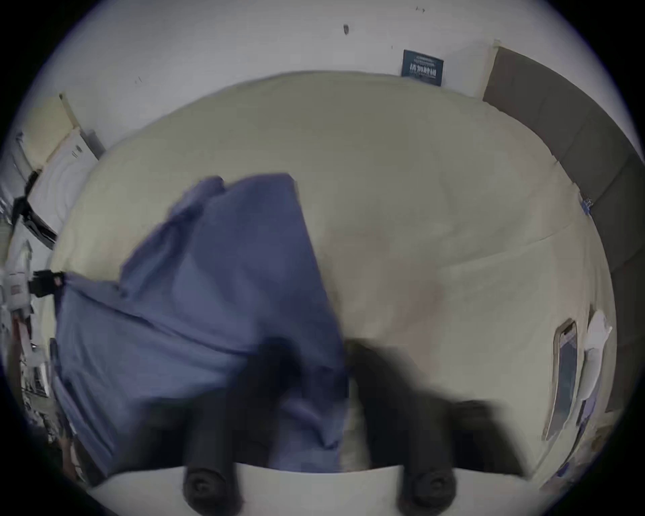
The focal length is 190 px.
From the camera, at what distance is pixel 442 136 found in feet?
0.666

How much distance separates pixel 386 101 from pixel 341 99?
0.084 m

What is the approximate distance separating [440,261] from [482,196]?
0.112 metres

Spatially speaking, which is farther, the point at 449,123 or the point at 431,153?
the point at 449,123

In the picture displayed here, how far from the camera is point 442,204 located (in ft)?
0.486

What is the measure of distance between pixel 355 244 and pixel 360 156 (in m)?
0.105

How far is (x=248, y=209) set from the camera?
0.505 ft

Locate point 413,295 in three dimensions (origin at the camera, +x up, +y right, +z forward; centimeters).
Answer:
(-2.5, 6.2, 11.9)

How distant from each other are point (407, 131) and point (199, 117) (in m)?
0.427

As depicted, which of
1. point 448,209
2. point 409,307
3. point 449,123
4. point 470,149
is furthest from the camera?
point 449,123

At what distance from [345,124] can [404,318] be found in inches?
9.44

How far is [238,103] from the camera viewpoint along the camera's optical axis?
0.299 meters

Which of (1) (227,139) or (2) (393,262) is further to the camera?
(1) (227,139)

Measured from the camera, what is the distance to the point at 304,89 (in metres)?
0.310

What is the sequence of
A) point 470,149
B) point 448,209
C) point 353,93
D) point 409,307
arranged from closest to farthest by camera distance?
point 409,307 → point 448,209 → point 470,149 → point 353,93

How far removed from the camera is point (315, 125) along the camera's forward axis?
21.3cm

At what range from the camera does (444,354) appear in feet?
0.331

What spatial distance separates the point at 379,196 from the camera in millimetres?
153

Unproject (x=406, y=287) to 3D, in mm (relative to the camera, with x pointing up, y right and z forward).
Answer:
(-20, 57, 121)

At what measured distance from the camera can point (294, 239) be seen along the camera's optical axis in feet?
0.473

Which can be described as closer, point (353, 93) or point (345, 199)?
point (345, 199)

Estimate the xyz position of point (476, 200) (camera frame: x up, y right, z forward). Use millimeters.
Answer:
(60, 160, 150)

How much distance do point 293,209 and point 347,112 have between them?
0.677 feet
